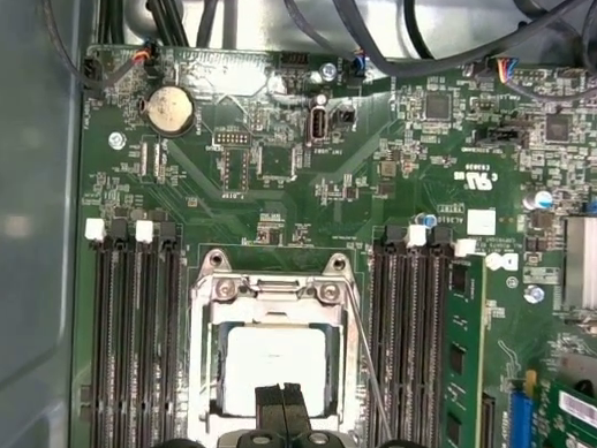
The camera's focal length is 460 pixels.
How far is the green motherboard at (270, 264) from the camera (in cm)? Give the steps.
Physical size ≈ 22.4 cm
Opposite edges: (77, 264), (564, 264)
Size in the image = 564 - 77 = 487 px
Distance = focal length · physical size / size in the image = 460 · 22.4 / 487 = 21.2 cm
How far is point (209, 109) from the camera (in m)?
0.207
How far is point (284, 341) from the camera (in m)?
0.198
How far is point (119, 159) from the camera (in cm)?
20.5
